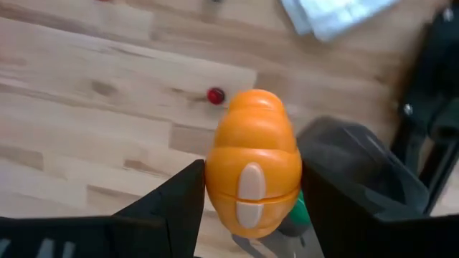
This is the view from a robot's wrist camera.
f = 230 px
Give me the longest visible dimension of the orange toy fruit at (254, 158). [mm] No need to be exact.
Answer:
64 millimetres
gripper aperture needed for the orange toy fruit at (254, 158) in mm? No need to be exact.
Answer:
39 millimetres
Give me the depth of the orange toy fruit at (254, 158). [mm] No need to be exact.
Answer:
88 millimetres
